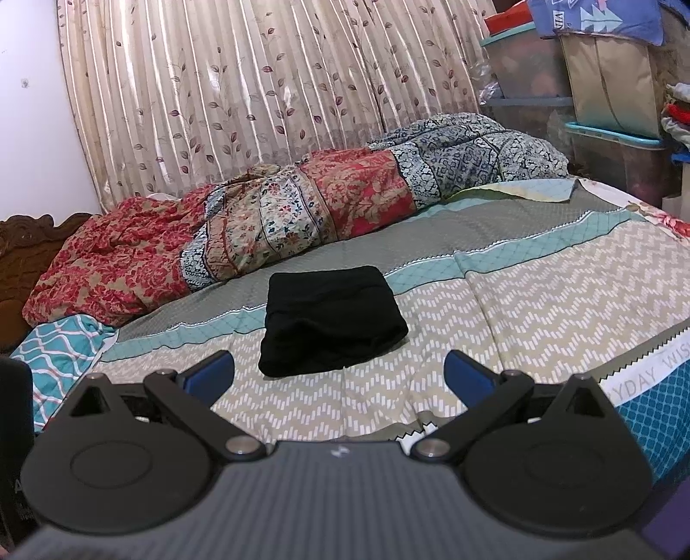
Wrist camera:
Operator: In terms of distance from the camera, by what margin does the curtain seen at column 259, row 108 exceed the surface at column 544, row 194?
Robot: 58.2 centimeters.
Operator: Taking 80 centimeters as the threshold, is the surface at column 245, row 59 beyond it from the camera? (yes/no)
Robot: Yes.
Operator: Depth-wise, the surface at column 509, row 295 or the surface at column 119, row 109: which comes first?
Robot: The surface at column 509, row 295.
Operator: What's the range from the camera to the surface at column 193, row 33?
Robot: 106.2 centimeters.
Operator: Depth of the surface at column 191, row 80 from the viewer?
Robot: 116.8 centimeters.
